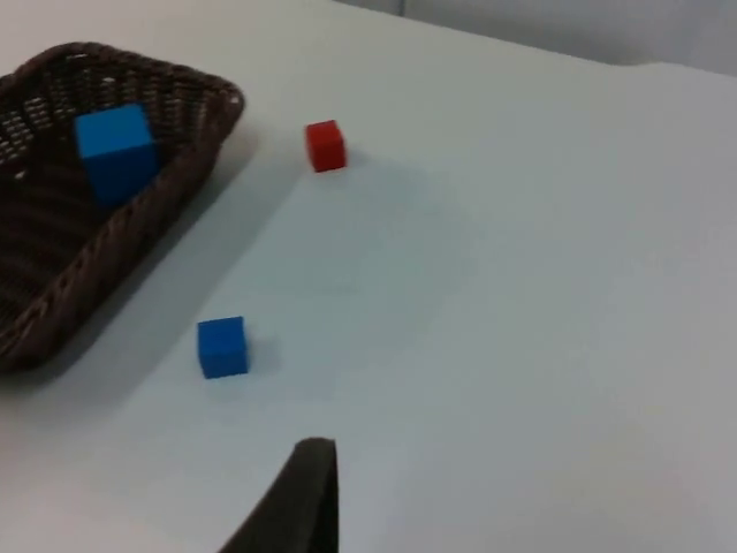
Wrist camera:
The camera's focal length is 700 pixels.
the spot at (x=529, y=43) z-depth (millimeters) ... 767
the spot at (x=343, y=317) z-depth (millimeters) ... 492
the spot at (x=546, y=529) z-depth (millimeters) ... 392
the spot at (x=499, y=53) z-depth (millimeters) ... 720
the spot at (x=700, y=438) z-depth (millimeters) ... 430
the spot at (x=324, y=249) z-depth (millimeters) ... 536
